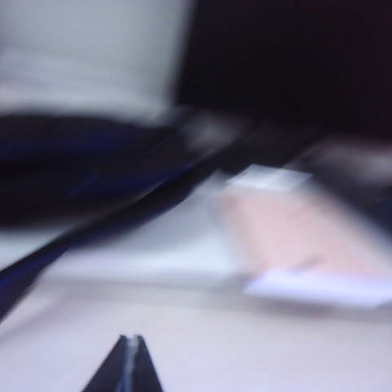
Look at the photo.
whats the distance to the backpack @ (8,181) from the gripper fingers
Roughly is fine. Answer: about 290 mm
